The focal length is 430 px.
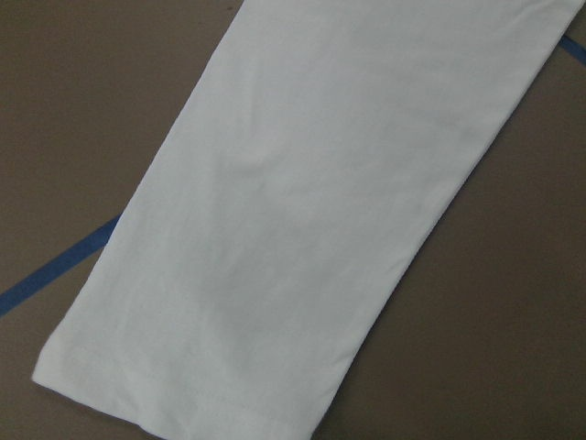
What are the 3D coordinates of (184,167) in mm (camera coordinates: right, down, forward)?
(-58, -30, 228)

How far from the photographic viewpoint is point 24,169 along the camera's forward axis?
0.230 m

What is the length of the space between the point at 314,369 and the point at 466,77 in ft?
0.594

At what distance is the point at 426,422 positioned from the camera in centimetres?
18.7

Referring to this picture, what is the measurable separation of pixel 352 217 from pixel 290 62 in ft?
0.330

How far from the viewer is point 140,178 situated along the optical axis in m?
0.227

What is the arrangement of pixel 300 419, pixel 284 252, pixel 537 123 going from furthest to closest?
1. pixel 537 123
2. pixel 284 252
3. pixel 300 419

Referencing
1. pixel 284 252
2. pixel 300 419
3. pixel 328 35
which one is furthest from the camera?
pixel 328 35

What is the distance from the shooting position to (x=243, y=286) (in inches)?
8.15

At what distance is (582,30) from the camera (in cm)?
25.2

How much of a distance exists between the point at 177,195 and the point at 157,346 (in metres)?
0.076

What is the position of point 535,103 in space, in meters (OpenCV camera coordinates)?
(0.135, -0.067, 0.237)

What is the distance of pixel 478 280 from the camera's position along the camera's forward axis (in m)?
0.206

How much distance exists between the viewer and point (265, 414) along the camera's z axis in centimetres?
18.8

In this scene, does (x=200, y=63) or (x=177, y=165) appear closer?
(x=177, y=165)

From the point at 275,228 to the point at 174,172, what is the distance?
0.063 m

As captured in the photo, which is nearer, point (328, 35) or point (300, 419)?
point (300, 419)

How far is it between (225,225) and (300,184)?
0.146 ft

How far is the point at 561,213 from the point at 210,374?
0.191m

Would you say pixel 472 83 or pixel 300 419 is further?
pixel 472 83

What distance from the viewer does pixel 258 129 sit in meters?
0.234

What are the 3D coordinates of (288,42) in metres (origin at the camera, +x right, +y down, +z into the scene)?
(-0.003, -0.107, 0.253)

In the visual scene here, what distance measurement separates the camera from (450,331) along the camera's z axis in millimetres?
199
